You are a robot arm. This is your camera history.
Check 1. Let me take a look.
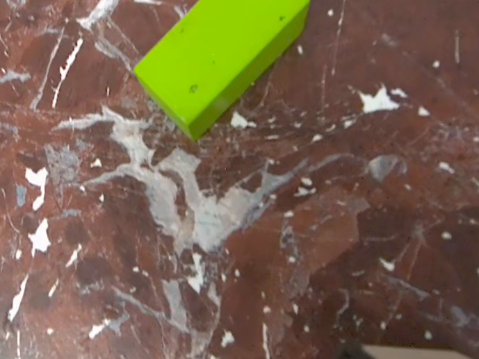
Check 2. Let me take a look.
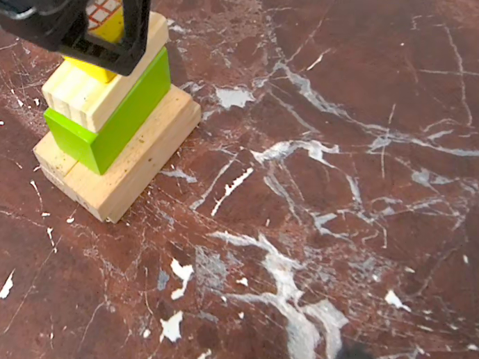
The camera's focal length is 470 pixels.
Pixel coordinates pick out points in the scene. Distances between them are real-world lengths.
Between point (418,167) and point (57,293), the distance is 7 inches.
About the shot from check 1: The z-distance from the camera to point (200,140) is 8 inches.
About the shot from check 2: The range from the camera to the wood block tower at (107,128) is 8 inches.
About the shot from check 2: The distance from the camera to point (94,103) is 7 inches.
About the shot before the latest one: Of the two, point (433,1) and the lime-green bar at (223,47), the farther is point (433,1).
